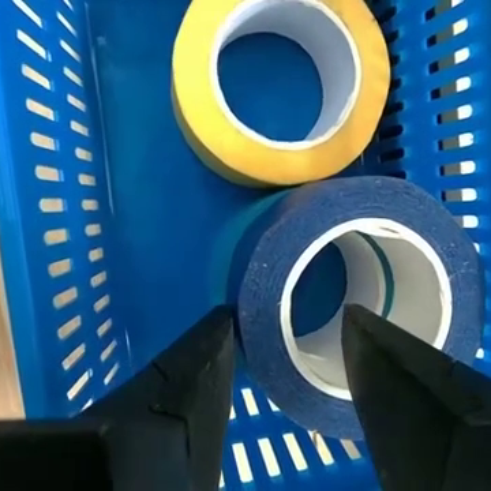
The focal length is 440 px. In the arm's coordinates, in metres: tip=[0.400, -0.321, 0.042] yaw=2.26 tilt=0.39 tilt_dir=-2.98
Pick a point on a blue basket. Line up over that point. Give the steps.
Blue basket: at (47, 205)
Spot straight below the gripper: (294, 320)
Offset right in the picture ≈ -0.056 m
Offset up in the picture ≈ 0.028 m
Picture right, in the arm's axes = (cos(yaw), sin(yaw)) = (cos(2.26), sin(2.26)) = (-0.636, 0.772)
Picture up, in the arm's axes = (-sin(yaw), cos(yaw)) = (-0.772, -0.636)
Move = offset right × picture right + offset up × picture up = -0.056 × (-0.636, 0.772) + 0.028 × (-0.772, -0.636) = (0.014, -0.061) m
New position = tip + move = (0.400, -0.321) + (0.014, -0.061) = (0.414, -0.382) m
Length of the move = √(0.014² + (-0.061)²) = 0.063 m
Lined up before moving (within 0.02 m)? 0.063 ≥ 0.02, so no
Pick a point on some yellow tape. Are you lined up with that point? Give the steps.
Yellow tape: at (278, 82)
Spot straight below the gripper: (294, 320)
Offset right in the picture ≈ 0.006 m, after correcting for the viewing angle (in raw pixels, the point is left of the landing spot)
Offset up in the picture ≈ 0.072 m
Picture right, in the arm's axes = (cos(yaw), sin(yaw)) = (cos(2.26), sin(2.26)) = (-0.636, 0.772)
Picture up, in the arm's axes = (-sin(yaw), cos(yaw)) = (-0.772, -0.636)
Move = offset right × picture right + offset up × picture up = 0.006 × (-0.636, 0.772) + 0.072 × (-0.772, -0.636) = (-0.059, -0.041) m
New position = tip + move = (0.400, -0.321) + (-0.059, -0.041) = (0.341, -0.362) m
Length of the move = √((-0.059)² + (-0.041)²) = 0.072 m
Lined up (within 0.02 m)? 0.072 ≥ 0.02, so no
